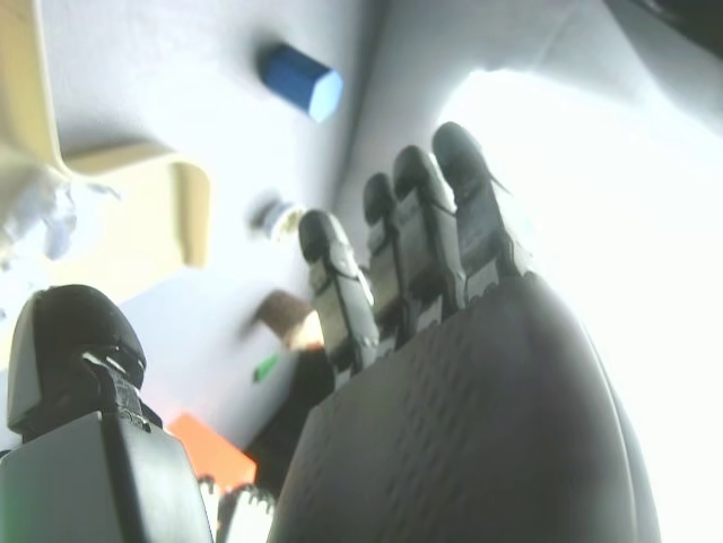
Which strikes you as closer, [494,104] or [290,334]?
[494,104]

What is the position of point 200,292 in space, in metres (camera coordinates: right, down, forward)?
(-0.145, 0.003, 0.290)

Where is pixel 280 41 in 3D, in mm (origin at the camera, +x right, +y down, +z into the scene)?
(-61, -141, 211)

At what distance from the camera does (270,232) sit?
1.014 feet

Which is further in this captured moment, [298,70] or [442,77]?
[442,77]

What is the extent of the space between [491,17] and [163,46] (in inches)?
7.78

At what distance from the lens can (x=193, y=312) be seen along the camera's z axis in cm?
29.9

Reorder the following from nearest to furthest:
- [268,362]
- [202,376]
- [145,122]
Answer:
1. [145,122]
2. [202,376]
3. [268,362]

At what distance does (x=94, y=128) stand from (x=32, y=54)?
3.7cm

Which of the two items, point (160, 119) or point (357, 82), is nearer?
point (160, 119)

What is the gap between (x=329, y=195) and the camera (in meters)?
0.385

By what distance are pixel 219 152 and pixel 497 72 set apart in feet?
0.626

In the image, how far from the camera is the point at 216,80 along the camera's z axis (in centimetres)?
19.0

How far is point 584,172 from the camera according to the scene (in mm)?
269

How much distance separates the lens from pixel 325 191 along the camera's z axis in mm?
376

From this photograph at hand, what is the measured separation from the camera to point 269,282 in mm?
389

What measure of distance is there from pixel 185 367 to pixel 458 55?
34.2cm

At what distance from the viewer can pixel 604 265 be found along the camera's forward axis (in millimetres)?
321

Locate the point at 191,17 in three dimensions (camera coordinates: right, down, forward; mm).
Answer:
(-84, -117, 158)

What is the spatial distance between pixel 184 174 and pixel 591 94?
24.5 cm

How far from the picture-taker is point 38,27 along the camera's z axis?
114 mm

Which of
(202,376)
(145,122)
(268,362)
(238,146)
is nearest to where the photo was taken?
(145,122)
